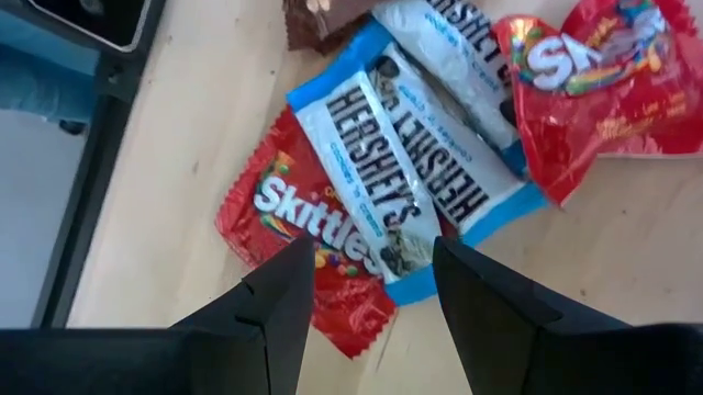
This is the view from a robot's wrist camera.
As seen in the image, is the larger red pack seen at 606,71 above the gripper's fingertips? Yes.
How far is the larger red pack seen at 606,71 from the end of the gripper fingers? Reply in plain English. Straight-line range from the fingertips to the larger red pack seen at 606,71: 8.4cm.
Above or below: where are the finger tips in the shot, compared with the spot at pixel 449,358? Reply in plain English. In the shot, the finger tips are above the spot at pixel 449,358.
